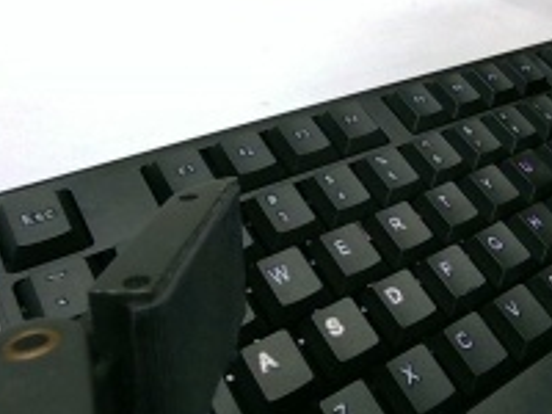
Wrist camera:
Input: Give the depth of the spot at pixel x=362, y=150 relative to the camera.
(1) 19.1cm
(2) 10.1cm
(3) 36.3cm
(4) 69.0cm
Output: (1) 19.1cm
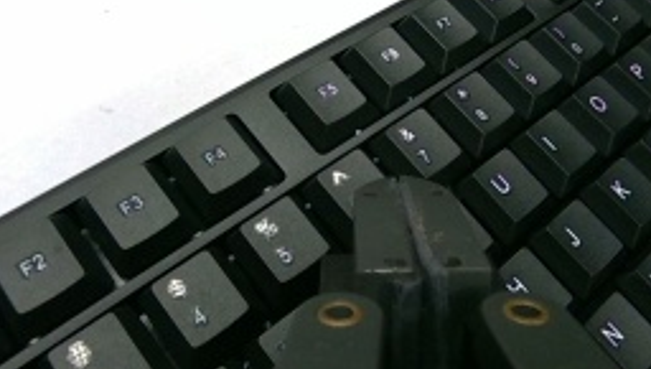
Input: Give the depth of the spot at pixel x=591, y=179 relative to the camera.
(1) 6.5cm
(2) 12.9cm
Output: (2) 12.9cm
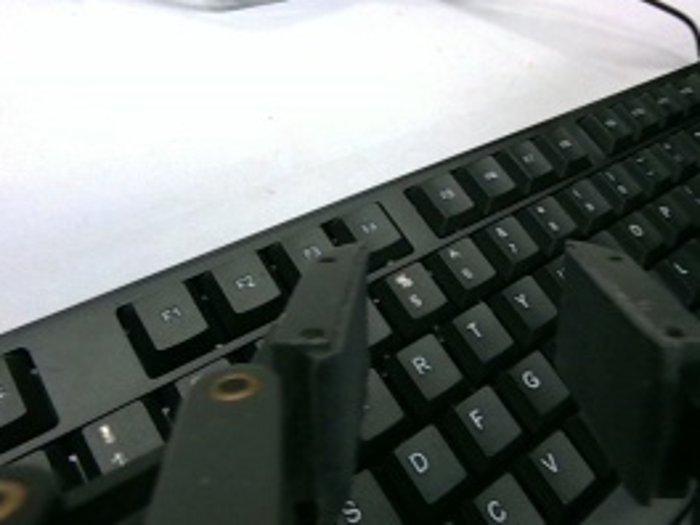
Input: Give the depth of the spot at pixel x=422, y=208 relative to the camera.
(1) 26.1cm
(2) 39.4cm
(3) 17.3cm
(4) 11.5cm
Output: (3) 17.3cm
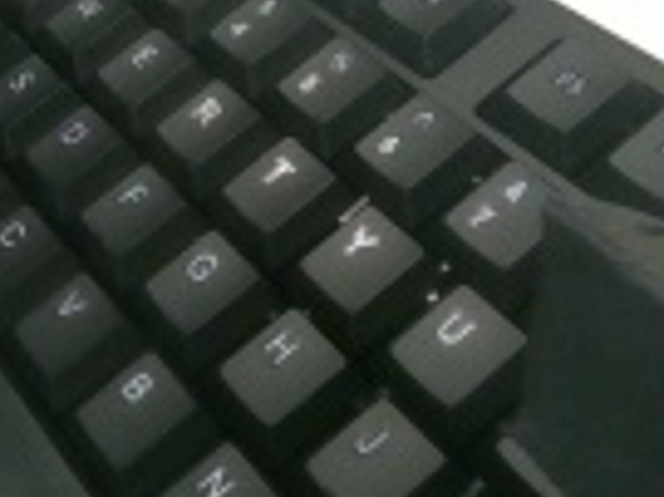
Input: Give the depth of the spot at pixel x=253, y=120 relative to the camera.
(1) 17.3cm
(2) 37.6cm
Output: (1) 17.3cm
